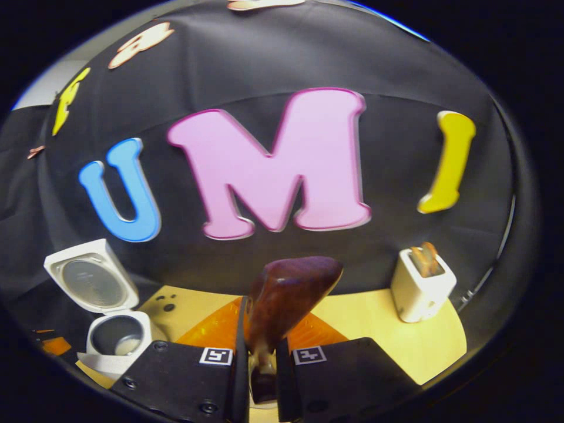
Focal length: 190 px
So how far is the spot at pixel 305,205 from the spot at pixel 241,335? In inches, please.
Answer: The distance is about 11.8 inches.
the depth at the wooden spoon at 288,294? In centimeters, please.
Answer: Close to 6.4 centimeters.
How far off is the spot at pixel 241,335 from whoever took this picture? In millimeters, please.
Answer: The camera is 80 millimeters from the spot at pixel 241,335.
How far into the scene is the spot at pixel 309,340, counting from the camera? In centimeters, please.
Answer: Around 7.7 centimeters.
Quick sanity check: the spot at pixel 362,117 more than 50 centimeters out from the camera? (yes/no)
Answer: No.
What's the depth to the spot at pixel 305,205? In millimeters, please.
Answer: 358 millimeters.
